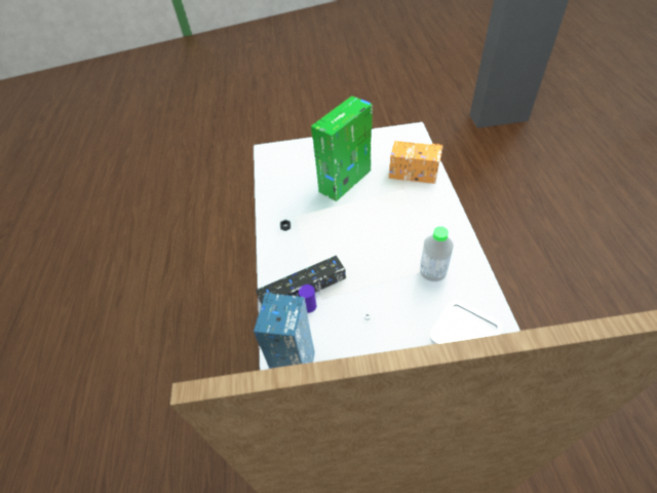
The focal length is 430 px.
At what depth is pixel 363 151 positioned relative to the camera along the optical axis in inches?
42.52

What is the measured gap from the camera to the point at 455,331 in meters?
0.838

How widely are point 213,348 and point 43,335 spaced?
76.6 centimetres

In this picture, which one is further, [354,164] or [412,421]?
[354,164]

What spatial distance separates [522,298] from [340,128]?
1261 mm

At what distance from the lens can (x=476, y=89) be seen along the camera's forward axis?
249.7 centimetres

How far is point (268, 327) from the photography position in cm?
65.0

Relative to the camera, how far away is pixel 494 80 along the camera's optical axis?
234.0 cm

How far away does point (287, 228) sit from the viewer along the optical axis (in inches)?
40.84

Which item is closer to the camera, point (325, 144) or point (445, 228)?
point (445, 228)

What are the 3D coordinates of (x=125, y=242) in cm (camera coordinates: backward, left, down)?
(-217.0, 102.7, -1.8)

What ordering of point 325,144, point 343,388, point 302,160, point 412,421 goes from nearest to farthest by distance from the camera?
point 343,388, point 412,421, point 325,144, point 302,160

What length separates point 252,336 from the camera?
1.781m

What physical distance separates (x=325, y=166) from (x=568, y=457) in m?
1.255

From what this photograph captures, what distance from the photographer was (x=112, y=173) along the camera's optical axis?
8.329 feet

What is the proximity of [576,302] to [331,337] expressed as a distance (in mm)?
1383

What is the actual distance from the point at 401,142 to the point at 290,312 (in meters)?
0.634

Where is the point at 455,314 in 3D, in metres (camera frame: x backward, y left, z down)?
(-0.861, -0.255, 0.137)

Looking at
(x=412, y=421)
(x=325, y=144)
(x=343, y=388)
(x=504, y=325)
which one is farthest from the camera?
(x=325, y=144)

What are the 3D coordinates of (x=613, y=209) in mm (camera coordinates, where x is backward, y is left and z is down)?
(-2091, -1391, -183)

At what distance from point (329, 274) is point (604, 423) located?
1.235 metres

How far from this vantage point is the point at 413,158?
1.067 metres
